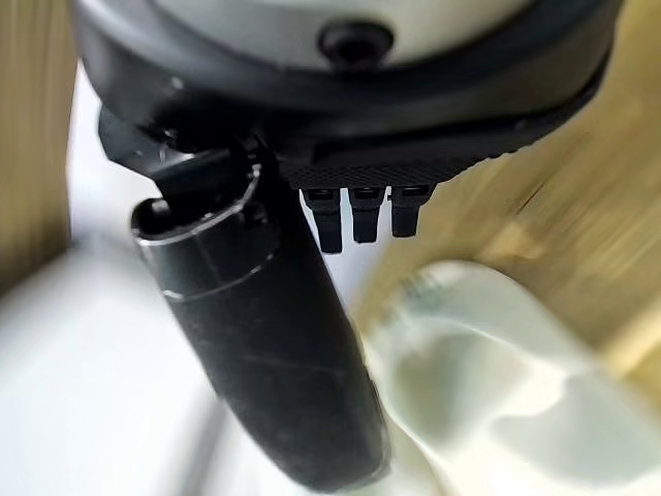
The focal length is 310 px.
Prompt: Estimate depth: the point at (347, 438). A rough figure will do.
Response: 8 centimetres

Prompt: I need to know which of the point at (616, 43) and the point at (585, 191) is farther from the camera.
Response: the point at (585, 191)

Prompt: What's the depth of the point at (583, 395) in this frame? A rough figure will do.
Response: 15 centimetres

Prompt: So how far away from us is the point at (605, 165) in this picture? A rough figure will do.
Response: 18 centimetres

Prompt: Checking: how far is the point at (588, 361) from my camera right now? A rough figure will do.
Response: 15 centimetres

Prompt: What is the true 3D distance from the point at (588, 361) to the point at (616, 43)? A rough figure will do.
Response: 17 centimetres

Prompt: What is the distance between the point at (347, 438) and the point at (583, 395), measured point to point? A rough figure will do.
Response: 14 centimetres

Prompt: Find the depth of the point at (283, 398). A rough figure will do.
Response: 7 centimetres

